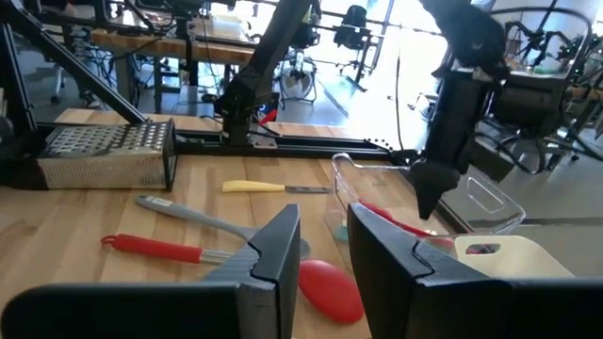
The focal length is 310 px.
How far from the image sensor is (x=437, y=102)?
418 millimetres

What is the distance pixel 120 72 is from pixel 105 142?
122.6 centimetres

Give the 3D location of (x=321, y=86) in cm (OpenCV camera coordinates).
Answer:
(30.9, -114.9, 433.9)

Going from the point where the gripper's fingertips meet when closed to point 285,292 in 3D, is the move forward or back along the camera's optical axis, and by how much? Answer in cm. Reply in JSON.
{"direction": "back", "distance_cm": 4.1}

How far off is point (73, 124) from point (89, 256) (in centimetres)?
27.8

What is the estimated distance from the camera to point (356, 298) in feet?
1.176

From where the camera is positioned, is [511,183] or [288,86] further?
[288,86]

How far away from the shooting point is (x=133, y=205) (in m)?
0.450

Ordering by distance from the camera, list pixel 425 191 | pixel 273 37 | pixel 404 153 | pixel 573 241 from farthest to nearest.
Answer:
1. pixel 573 241
2. pixel 404 153
3. pixel 273 37
4. pixel 425 191

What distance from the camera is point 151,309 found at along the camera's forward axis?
3.5 cm

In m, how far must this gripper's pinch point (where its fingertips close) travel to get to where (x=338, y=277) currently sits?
0.283

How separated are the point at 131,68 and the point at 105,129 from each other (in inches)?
47.34

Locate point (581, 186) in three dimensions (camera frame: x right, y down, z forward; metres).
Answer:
(2.755, 0.190, 2.970)

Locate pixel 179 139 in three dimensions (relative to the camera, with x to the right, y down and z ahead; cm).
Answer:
(-23.2, -5.4, 59.2)

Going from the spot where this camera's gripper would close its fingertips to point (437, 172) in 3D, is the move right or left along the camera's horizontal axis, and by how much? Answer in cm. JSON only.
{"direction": "right", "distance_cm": 15.4}

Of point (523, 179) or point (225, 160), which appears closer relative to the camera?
point (225, 160)

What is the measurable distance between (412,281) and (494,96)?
0.407m

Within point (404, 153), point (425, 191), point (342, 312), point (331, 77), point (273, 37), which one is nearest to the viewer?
point (342, 312)

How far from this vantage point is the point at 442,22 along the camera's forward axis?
37.5cm

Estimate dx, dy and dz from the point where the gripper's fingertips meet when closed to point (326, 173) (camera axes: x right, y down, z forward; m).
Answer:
(0.044, -0.006, 0.525)

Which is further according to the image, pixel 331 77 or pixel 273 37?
pixel 331 77

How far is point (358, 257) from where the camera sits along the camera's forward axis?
0.310 feet

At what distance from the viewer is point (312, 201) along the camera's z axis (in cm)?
54.3

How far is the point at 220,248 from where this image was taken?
16.20 inches

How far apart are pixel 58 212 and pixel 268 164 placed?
1.138 ft

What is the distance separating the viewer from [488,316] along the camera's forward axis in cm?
4.1

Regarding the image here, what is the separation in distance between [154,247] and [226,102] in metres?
0.306
